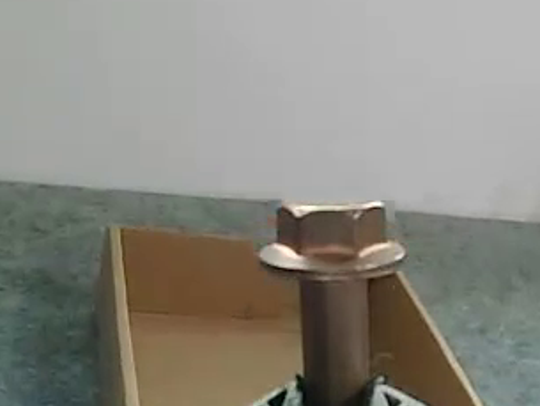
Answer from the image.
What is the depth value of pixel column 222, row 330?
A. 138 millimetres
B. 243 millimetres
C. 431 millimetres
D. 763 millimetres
C
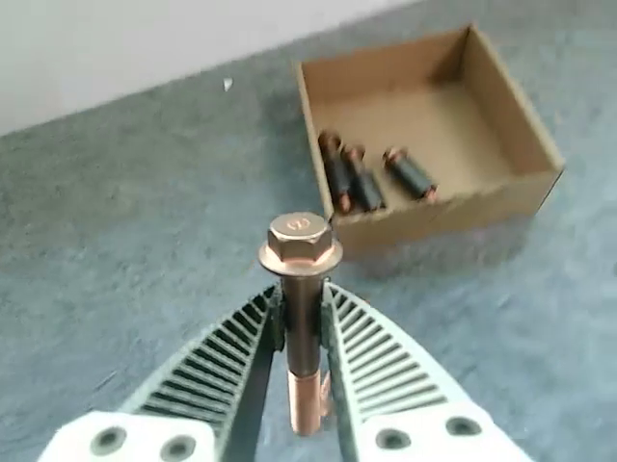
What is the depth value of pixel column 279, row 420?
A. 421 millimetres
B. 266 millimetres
B
